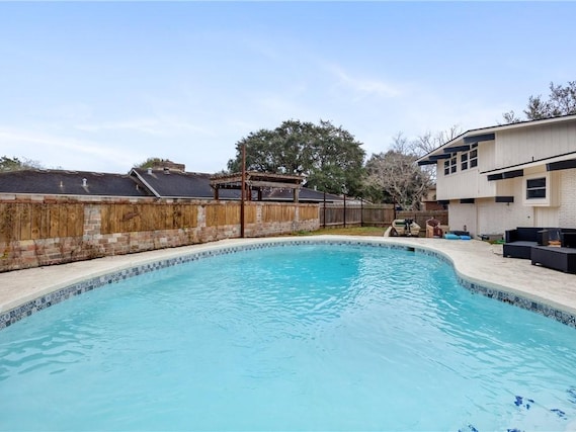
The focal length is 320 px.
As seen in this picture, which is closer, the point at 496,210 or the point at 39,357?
the point at 39,357

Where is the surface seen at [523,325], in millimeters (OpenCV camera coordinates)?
(3748, 1738, 5003)

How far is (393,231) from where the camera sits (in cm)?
1703

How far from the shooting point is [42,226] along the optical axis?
821 centimetres

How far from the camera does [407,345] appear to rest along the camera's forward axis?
4.52 meters

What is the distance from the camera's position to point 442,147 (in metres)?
15.0

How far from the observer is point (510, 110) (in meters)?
26.9

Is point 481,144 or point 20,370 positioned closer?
point 20,370

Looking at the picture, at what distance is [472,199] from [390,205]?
842 centimetres

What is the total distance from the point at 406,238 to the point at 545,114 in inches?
808

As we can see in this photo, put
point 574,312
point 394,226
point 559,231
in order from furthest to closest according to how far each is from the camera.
point 394,226, point 559,231, point 574,312

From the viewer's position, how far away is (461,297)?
6.49 meters

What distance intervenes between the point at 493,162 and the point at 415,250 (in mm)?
4693

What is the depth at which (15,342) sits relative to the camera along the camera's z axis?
4.56m

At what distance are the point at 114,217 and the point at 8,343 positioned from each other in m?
6.03

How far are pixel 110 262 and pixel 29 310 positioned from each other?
3440 mm

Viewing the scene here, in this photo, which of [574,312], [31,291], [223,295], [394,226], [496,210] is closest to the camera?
[574,312]

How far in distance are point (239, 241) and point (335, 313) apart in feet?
28.4

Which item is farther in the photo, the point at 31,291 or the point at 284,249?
the point at 284,249

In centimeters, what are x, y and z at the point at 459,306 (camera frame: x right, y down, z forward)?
(330, 174, 609)

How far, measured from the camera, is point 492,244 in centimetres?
1217

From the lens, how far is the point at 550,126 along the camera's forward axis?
36.9 feet

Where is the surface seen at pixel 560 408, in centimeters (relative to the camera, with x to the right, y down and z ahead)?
(267, 188, 308)
